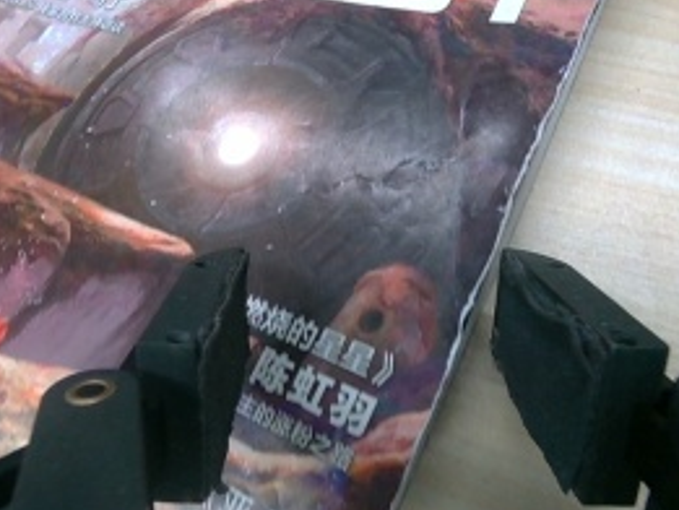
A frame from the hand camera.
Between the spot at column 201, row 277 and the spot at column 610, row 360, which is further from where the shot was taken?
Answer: spot at column 201, row 277
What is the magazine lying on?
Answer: The magazine is lying on a light wood-look surface.
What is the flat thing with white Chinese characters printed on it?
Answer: It is a magazine or book with an illustrated cover.
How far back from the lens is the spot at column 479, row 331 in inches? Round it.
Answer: 4
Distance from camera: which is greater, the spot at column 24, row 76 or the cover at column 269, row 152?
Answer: spot at column 24, row 76
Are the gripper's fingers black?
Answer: Yes, the gripper's fingers are black.
